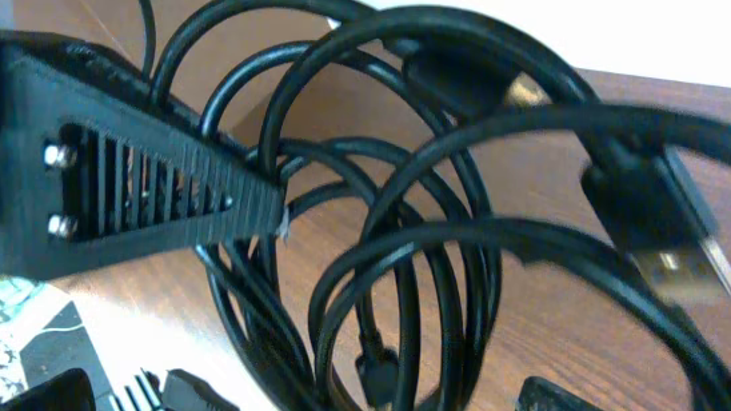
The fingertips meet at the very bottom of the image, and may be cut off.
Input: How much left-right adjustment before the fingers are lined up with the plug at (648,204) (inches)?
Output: My estimate is 2.5 inches to the right.
